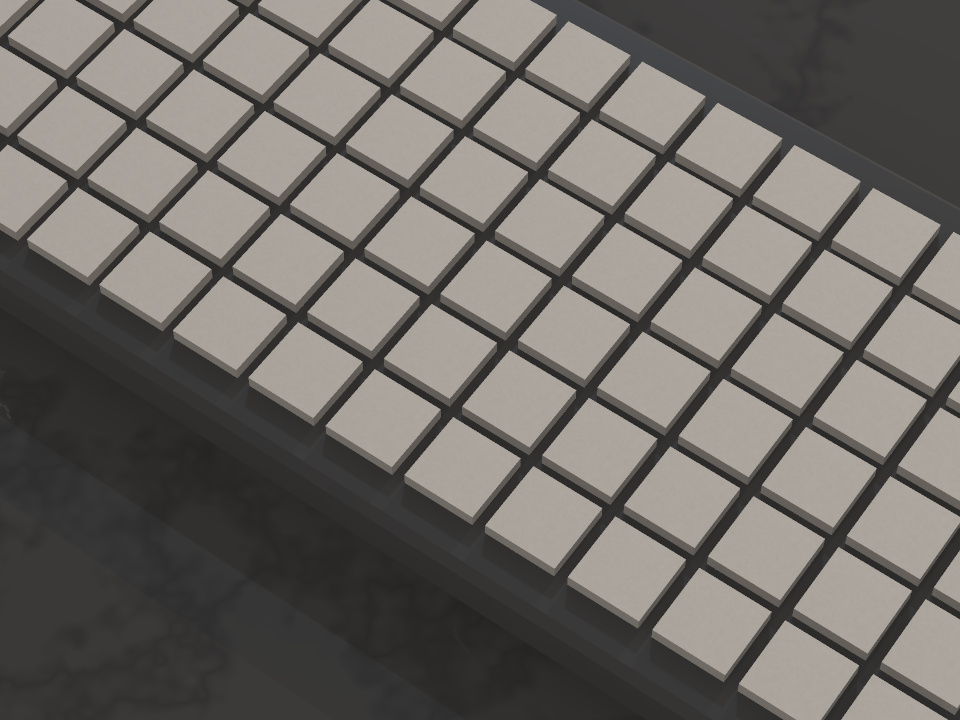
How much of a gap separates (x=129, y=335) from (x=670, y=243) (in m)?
0.111

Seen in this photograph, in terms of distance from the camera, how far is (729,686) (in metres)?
0.497

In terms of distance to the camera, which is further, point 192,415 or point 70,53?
point 70,53

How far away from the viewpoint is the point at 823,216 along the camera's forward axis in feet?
1.807

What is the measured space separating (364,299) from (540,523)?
62 mm

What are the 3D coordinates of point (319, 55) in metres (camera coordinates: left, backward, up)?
(0.034, -0.573, 0.065)

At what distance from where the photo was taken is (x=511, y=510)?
513mm

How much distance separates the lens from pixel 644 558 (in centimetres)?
50.8

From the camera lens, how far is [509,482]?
20.48 inches

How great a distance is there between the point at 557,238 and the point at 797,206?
0.050 m

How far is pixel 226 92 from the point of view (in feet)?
1.862

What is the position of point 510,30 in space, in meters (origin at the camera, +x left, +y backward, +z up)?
(-0.007, -0.577, 0.070)

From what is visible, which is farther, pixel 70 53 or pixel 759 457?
pixel 70 53

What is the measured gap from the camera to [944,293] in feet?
1.774

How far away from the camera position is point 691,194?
0.554 meters

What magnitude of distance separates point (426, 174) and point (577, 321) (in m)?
0.049

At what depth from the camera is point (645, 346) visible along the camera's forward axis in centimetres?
53.4

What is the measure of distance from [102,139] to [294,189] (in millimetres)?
42

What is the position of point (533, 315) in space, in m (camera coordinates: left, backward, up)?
(-0.011, -0.541, 0.009)

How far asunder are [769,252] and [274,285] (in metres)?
0.100
